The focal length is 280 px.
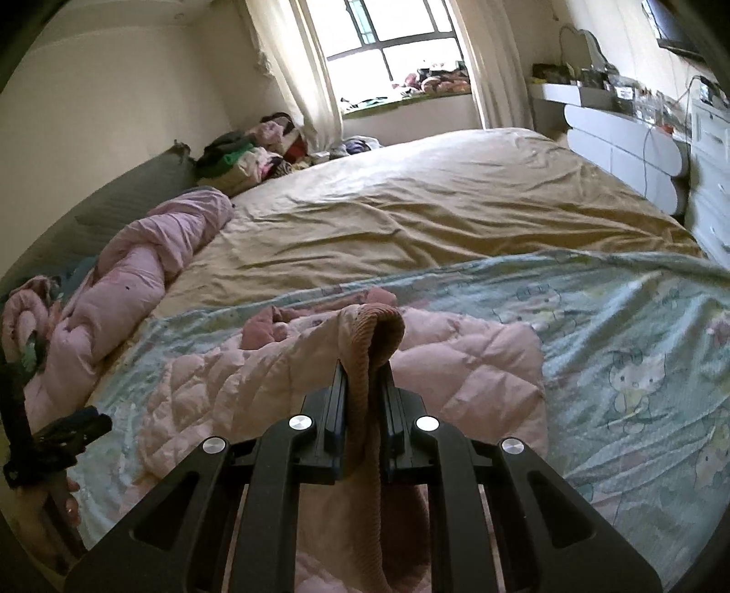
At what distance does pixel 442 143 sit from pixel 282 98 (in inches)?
73.33

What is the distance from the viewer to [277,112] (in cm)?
213.3

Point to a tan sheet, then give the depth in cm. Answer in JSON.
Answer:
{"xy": [434, 205], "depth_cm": 60.7}

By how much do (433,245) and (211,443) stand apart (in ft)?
1.580

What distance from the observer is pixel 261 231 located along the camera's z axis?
909 millimetres

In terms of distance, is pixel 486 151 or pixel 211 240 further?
pixel 211 240

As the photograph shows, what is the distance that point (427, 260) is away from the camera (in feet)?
1.549

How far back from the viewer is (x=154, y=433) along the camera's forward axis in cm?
25.4

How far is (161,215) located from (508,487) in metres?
1.224

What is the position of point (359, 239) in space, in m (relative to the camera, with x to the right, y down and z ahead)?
(-0.010, -0.132, 0.612)

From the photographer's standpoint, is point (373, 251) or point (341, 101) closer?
point (373, 251)

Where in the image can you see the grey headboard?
[114,201]

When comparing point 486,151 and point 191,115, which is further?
point 191,115

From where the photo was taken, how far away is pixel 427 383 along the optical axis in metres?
0.245

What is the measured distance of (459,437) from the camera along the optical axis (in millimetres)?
67

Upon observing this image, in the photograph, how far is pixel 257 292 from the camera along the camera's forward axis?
23.12 inches

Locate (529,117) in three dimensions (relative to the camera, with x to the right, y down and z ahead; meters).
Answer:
(1.493, -1.632, 1.793)

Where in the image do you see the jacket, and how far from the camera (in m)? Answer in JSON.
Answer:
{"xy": [456, 365], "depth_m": 0.247}

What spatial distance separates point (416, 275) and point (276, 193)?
43.22 inches

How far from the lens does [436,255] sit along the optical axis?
47.1 centimetres
